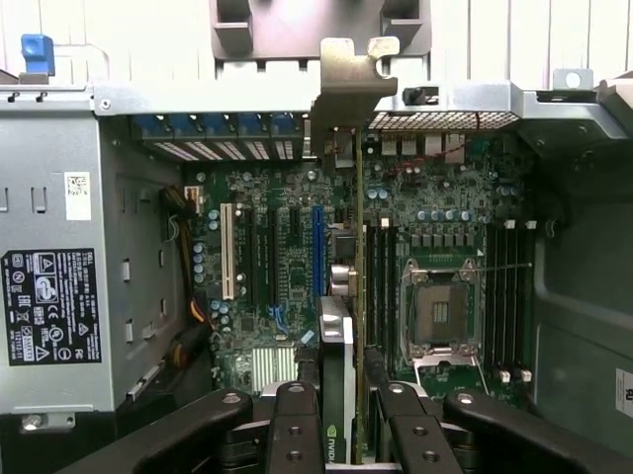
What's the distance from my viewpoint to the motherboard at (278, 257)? ~0.36m
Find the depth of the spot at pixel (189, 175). ~0.35m
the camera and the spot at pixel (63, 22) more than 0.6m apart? no
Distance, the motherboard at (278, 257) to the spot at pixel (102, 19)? ~0.28m
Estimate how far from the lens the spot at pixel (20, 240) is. ~0.21m
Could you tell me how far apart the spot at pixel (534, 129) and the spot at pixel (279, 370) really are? ~0.29m
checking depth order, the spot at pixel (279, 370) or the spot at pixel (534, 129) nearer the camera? the spot at pixel (534, 129)
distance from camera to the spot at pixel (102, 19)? ~0.36m
